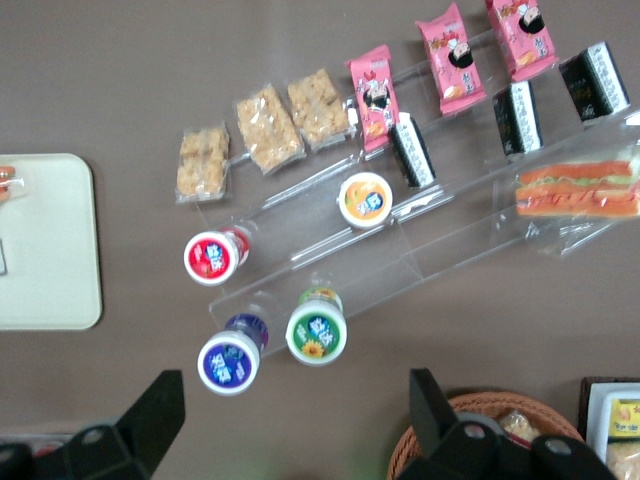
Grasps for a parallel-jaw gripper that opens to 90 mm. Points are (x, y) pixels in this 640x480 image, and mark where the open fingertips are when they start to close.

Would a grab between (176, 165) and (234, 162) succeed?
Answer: Yes

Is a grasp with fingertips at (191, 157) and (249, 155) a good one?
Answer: No

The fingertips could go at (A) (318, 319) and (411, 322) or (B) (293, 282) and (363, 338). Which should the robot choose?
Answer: B

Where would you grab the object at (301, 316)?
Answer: [[279, 318], [356, 331]]

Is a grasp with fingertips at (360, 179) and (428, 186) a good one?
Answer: No

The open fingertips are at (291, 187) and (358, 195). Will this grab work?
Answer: No

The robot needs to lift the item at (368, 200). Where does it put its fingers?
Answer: [[361, 235], [365, 165]]

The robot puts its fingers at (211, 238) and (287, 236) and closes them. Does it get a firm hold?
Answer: No

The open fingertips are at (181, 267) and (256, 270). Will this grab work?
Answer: Yes

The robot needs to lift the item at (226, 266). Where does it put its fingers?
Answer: [[203, 223], [233, 285]]

